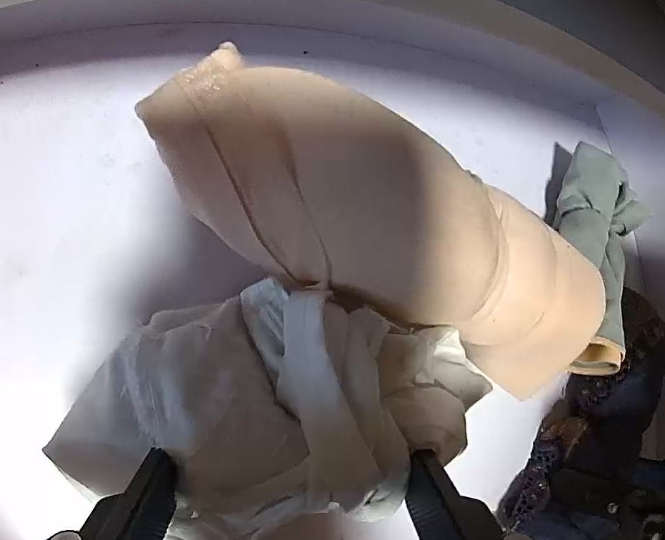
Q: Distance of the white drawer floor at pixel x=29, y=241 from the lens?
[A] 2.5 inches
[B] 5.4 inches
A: B
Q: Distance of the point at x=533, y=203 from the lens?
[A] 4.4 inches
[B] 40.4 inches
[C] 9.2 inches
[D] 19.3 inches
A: C
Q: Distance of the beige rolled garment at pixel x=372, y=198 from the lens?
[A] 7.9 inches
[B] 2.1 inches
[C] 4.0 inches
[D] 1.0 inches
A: C
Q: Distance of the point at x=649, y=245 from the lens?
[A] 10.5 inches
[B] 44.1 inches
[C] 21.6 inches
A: A
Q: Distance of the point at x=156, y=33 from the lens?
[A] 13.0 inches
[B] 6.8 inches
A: B
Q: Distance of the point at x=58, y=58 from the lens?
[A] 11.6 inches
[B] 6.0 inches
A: B
